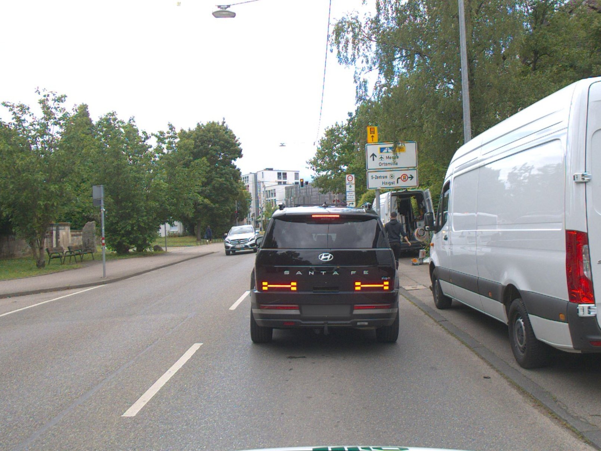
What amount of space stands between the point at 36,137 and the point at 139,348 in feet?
55.1

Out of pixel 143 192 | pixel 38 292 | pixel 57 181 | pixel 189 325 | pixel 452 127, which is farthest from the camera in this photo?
pixel 143 192

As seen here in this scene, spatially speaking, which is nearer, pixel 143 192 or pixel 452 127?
pixel 452 127

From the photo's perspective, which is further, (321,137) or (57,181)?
(321,137)

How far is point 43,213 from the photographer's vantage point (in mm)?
22893

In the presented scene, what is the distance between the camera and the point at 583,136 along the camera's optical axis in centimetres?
485

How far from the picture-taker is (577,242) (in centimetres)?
492

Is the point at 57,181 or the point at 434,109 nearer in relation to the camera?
the point at 434,109

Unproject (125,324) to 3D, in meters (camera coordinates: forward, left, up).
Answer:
(9.76, 2.76, -1.49)

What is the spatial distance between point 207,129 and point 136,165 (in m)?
26.9

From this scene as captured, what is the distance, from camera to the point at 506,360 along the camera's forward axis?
6.64 meters

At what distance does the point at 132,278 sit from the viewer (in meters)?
21.6

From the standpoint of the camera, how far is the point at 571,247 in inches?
196

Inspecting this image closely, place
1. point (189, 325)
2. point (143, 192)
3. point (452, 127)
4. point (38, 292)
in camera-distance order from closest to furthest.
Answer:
point (189, 325) → point (38, 292) → point (452, 127) → point (143, 192)

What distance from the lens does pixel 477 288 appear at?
772 cm

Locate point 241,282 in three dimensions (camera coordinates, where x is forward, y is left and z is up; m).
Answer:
(16.11, 1.56, -1.44)

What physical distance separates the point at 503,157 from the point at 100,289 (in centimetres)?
1349

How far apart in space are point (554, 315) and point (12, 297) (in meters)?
14.6

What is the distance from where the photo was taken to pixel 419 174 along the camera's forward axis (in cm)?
2680

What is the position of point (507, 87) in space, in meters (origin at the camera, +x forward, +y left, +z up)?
(18.99, -6.58, 4.19)

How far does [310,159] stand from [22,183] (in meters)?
42.6

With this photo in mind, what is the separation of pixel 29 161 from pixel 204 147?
42.7 m

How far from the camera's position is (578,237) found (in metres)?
4.87
